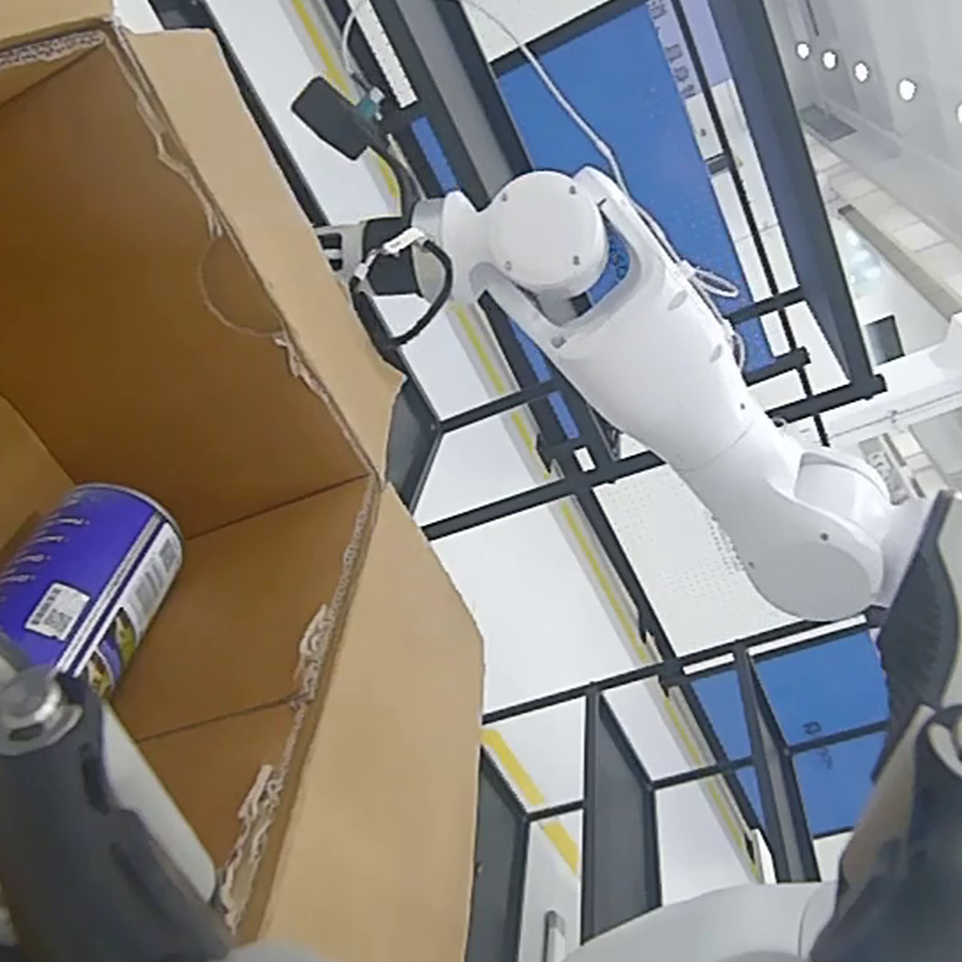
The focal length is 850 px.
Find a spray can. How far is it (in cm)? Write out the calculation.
Position in the image: (90, 578)
Opposite edges: (20, 540), (152, 615)
Apparent size = √((152 - 20)² + (615 - 540)²) = 152 px
Real size ≈ 6.3 cm
Distance = focal length × real size / apparent size = 850 × 6.3 / 152 = 35.2 cm
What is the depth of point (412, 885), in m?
0.317
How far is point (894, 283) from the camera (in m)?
5.996
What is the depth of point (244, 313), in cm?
38.1
